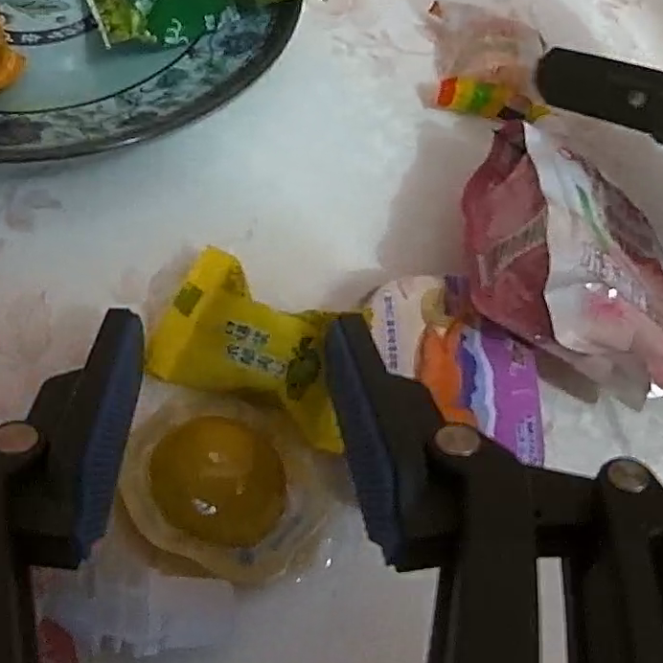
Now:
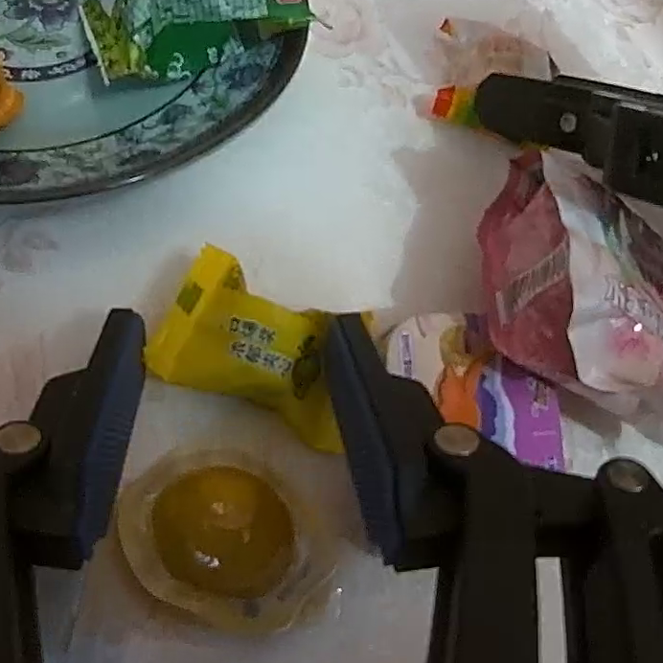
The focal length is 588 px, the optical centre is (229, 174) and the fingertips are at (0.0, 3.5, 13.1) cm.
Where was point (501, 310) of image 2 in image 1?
[482, 273]
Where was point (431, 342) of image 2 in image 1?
[412, 303]
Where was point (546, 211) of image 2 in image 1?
[527, 180]
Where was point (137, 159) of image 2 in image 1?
[136, 121]
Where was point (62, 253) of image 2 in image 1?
[63, 211]
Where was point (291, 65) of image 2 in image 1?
[285, 34]
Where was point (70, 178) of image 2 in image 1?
[71, 139]
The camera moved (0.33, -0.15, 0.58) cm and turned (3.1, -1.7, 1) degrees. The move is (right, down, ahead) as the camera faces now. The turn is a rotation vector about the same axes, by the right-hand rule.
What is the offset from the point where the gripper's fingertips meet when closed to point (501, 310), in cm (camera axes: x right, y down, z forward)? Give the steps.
Same point in image 1: (482, 273)
Lens distortion: too large to triangulate
Estimated depth ≈ 12.0 cm
Right of the camera ≈ 6.1 cm
Down from the camera ≈ 3.1 cm
From the fingertips = (right, down, depth) - fingertips = (6.1, 3.1, 12.0) - (0.0, 3.5, 13.1) = (6.1, -0.4, -1.1) cm
Would closing now pinch that exact spot? no
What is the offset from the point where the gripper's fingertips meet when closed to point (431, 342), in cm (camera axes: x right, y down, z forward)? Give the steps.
Same point in image 1: (412, 303)
Lens distortion: too large to triangulate
Estimated depth ≈ 12.3 cm
Right of the camera ≈ 4.6 cm
Down from the camera ≈ 3.8 cm
From the fingertips = (right, down, depth) - fingertips = (4.6, 3.8, 12.3) - (0.0, 3.5, 13.1) = (4.6, 0.3, -0.8) cm
Would closing now pinch that exact spot? maybe
